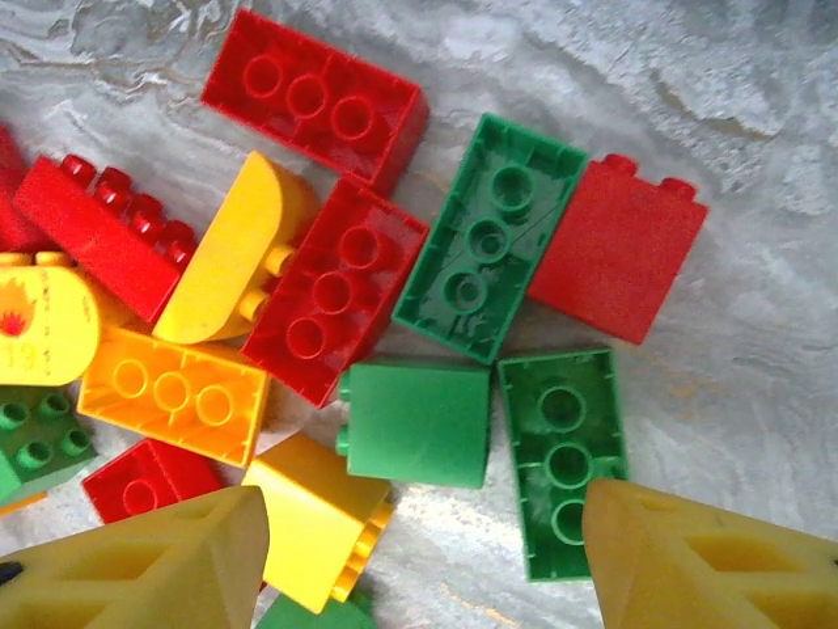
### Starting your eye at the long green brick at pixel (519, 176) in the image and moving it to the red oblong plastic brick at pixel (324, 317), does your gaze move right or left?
left

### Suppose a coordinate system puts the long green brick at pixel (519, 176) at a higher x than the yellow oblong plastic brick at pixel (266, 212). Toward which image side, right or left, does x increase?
right

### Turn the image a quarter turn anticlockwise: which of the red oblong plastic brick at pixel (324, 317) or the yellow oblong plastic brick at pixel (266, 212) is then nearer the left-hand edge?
the yellow oblong plastic brick

